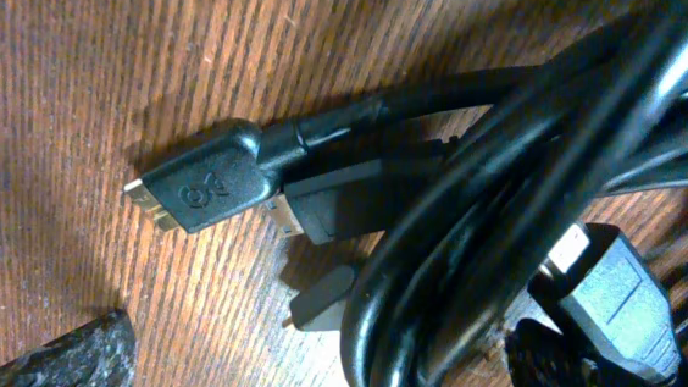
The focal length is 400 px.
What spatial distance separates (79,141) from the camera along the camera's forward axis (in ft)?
0.239

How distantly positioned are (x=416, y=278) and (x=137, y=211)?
0.058 m

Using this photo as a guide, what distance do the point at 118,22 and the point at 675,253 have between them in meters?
0.124

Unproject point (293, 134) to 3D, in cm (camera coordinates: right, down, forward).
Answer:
(-0.9, -1.0, 6.9)

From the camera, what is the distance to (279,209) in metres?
0.076

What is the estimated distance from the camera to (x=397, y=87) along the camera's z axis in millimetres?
69

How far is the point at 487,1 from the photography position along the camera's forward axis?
65 millimetres

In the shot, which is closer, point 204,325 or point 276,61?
point 276,61

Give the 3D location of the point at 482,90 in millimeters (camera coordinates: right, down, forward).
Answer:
(23, -17, 66)

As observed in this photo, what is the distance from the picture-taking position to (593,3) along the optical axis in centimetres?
6.6

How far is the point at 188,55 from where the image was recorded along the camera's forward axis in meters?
0.066

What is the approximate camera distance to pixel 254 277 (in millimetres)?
91

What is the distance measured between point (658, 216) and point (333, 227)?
71 millimetres

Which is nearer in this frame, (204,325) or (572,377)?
(572,377)

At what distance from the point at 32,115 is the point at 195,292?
0.049 meters

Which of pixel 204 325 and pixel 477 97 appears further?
pixel 204 325

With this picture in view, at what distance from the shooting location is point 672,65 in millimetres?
47

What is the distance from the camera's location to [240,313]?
9.6cm

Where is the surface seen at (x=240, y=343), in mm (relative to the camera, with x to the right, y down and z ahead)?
(-27, 39, 101)

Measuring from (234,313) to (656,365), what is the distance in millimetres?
88

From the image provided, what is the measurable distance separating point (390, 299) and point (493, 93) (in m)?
0.038
